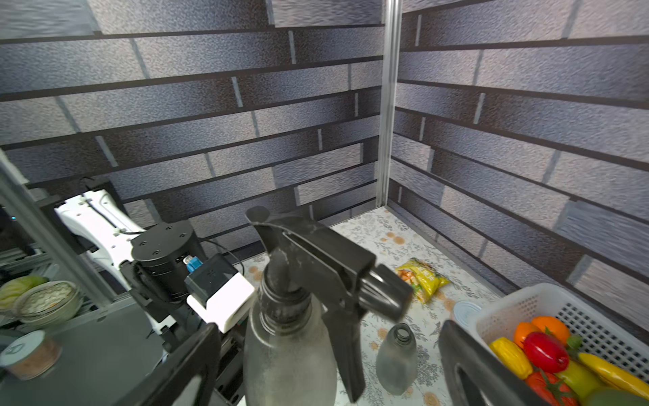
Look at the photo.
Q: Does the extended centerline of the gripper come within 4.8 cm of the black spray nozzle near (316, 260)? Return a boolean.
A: true
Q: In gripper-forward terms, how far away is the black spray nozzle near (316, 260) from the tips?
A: 1.5 cm
